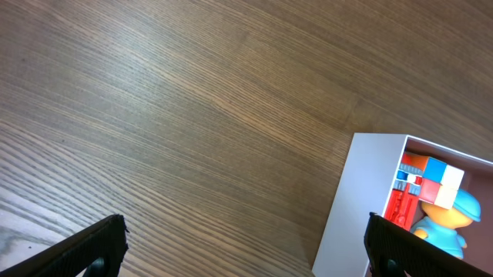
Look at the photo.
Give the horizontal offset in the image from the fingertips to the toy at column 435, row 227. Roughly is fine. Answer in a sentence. Measured sideways from the fingers, the position of the toy at column 435, row 227 is 24 cm right.
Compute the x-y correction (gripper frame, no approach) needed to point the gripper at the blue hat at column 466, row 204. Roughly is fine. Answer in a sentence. The alignment correction needed for the blue hat at column 466, row 204 in the gripper's own frame is 26 cm right and 13 cm down.
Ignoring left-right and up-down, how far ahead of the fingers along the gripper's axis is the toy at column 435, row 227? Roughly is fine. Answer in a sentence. Looking down the gripper's axis, the fingertips are behind the toy at column 435, row 227 by 16 cm.
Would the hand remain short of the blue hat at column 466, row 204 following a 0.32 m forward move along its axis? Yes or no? No
